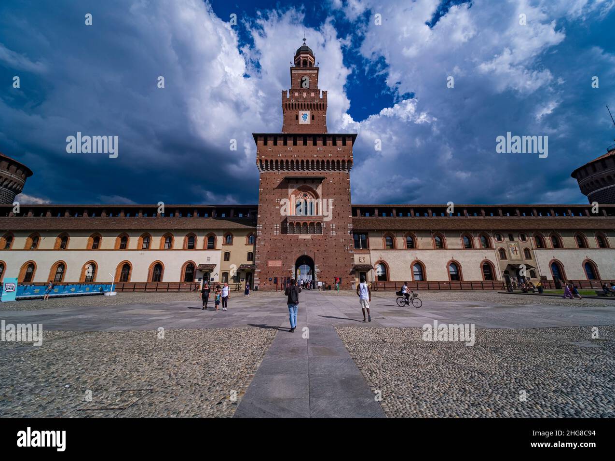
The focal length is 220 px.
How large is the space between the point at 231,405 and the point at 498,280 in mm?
38086

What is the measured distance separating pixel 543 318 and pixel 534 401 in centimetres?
934

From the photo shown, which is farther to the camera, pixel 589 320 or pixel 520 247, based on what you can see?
pixel 520 247

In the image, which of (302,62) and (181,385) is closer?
(181,385)

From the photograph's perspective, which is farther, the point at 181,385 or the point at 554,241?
the point at 554,241

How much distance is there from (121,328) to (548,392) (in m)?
10.8

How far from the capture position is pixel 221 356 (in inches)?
192

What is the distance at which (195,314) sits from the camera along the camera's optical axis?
36.2 ft

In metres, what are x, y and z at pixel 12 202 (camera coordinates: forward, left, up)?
(38.29, 50.61, 4.86)

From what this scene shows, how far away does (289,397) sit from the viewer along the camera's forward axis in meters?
2.95

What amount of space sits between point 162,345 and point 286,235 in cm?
2411

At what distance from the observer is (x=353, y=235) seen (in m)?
31.4

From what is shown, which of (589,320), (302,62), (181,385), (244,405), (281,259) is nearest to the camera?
(244,405)

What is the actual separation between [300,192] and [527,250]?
3255 cm

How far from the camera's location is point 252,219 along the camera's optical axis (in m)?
33.9

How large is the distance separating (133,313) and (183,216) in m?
27.2

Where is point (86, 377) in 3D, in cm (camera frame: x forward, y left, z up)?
(377, 374, -248)

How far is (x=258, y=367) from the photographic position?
4.14 metres

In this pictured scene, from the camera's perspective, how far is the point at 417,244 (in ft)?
102

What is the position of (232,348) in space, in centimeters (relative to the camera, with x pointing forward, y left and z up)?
(542, 182, -285)

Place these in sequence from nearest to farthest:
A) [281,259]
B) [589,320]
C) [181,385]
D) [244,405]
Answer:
1. [244,405]
2. [181,385]
3. [589,320]
4. [281,259]

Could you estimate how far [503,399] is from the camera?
3.09 m

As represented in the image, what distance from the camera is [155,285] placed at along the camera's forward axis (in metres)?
28.4
